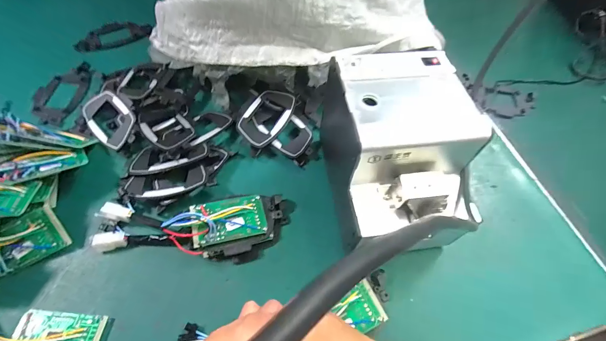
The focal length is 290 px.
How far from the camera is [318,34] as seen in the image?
38.8 centimetres

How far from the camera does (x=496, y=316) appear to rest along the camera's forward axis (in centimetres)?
31.3

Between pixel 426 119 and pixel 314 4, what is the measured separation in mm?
212

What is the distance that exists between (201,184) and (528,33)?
84.5cm

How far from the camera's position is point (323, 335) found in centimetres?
16.7

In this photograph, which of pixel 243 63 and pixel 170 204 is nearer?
pixel 170 204

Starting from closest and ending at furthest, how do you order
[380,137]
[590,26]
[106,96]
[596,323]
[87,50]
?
1. [380,137]
2. [596,323]
3. [106,96]
4. [87,50]
5. [590,26]

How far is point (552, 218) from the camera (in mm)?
372

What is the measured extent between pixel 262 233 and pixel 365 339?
0.570ft

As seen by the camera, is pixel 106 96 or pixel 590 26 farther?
pixel 590 26

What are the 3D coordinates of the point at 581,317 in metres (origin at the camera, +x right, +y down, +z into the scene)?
(0.301, 0.159, 0.314)

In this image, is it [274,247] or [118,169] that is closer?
[274,247]

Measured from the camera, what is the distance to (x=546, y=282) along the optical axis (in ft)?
1.096

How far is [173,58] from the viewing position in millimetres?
416

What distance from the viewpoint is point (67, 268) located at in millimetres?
321

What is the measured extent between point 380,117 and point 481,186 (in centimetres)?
23.3

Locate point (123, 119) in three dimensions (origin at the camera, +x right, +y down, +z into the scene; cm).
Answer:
(-24.7, -7.0, 39.9)

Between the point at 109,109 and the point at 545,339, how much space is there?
600mm

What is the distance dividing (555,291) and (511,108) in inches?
11.59

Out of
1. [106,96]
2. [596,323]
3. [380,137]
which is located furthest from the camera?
[106,96]

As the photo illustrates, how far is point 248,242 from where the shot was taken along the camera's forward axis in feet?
1.063

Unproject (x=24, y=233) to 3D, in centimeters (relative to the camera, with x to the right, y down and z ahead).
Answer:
(-29.6, 6.6, 30.7)

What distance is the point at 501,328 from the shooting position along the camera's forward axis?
1.005 feet
